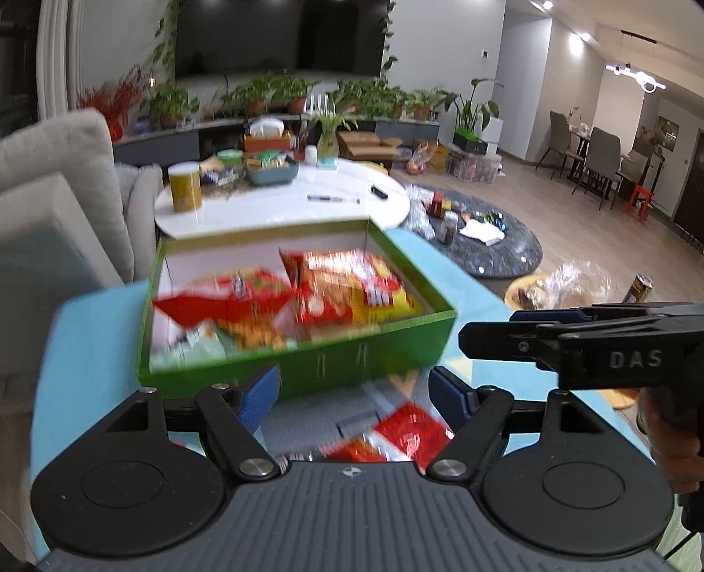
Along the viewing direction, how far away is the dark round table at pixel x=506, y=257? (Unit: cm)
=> 91
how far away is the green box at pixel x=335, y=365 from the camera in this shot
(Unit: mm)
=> 266
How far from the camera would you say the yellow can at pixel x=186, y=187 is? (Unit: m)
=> 0.73
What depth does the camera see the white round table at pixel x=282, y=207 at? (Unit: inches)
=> 32
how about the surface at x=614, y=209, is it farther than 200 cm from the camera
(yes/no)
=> Yes
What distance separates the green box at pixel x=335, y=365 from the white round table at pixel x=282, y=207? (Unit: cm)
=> 64
